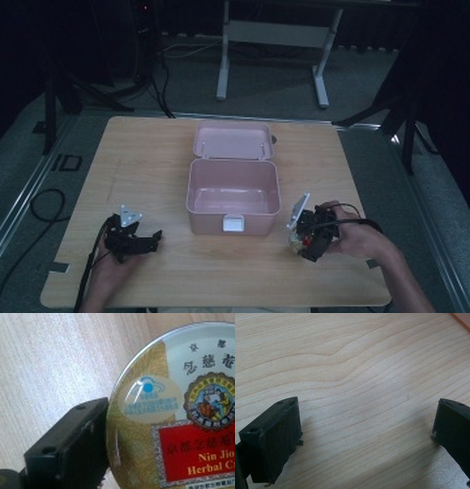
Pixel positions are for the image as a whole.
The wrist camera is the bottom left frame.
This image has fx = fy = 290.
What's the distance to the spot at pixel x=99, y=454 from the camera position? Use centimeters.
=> 8.9 cm.
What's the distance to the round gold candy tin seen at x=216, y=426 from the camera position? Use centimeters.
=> 7.7 cm.
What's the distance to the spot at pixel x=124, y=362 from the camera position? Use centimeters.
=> 15.9 cm.
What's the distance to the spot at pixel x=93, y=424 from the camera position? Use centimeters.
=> 8.5 cm.
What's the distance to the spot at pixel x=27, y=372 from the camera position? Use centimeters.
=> 16.7 cm.
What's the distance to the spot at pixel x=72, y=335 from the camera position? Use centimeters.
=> 16.0 cm.
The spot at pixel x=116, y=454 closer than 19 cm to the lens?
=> Yep.
